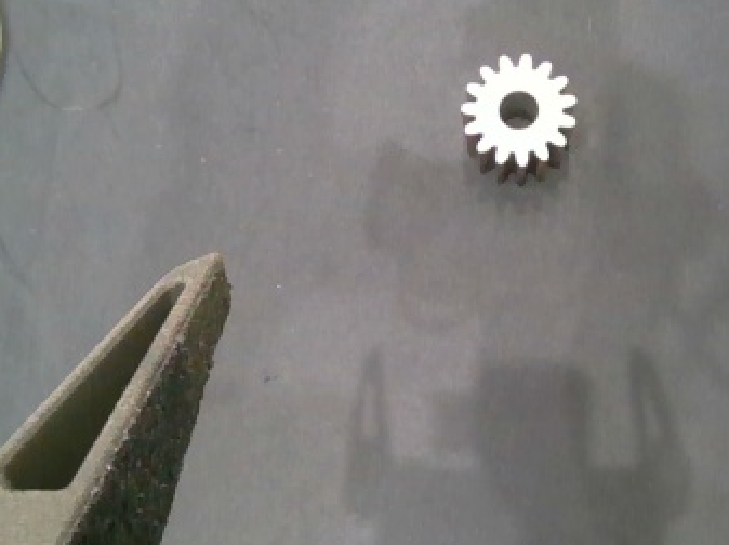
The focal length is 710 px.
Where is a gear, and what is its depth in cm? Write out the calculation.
Position in the image: (518, 120)
Endpoints: (479, 82), (557, 151)
Size in the image = sqrt((557 - 479)**2 + (151 - 82)**2) = 104 px
Real size ~ 3.8 cm
Distance from the camera = focal length * real size / size in the image = 710 * 3.8 / 104 = 25.9 cm
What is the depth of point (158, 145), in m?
0.292
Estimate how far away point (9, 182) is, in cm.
29.6
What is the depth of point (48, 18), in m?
0.300
